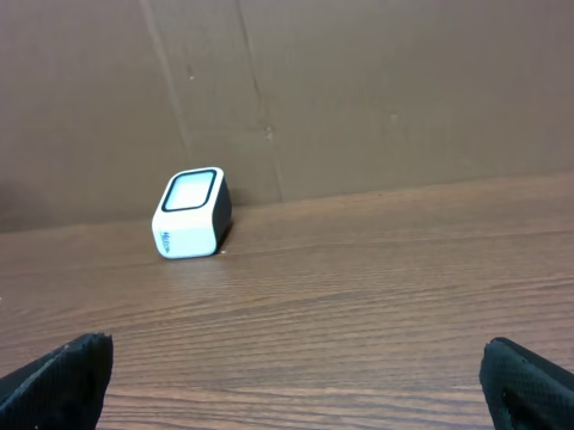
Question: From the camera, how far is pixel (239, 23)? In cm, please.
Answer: It's about 54.3 cm away.

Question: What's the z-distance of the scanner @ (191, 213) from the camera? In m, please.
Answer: Depth: 0.525 m.

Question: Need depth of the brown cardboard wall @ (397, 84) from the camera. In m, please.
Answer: 0.539 m from the camera.

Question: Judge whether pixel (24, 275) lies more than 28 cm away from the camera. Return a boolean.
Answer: True

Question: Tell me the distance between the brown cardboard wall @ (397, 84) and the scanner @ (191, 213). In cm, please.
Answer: 33.6 cm or so.

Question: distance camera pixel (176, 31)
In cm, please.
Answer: Estimated at 56.5 cm.

